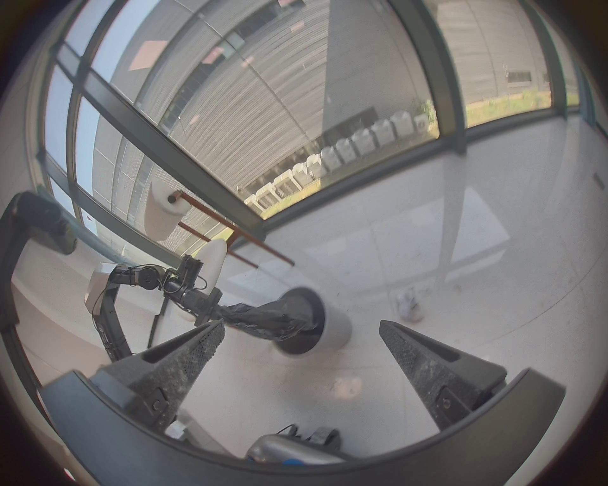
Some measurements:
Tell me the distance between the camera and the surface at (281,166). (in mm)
975
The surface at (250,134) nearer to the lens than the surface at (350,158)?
yep
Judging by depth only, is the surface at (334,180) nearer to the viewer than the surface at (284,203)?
yep
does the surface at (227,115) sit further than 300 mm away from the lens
yep
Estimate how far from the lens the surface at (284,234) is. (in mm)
1088
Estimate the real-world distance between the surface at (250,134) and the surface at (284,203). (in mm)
524
